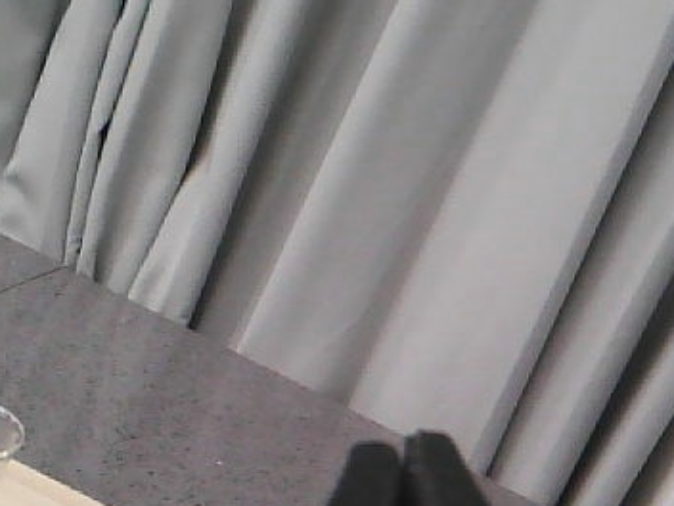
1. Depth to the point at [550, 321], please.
778 mm.
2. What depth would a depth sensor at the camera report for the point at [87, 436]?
614 mm.
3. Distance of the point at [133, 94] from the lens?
802 mm.
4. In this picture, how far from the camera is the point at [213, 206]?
816 mm.
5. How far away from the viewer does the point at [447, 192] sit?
807 mm.
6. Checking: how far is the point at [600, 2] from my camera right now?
734 mm.
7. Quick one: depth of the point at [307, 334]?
828 mm.
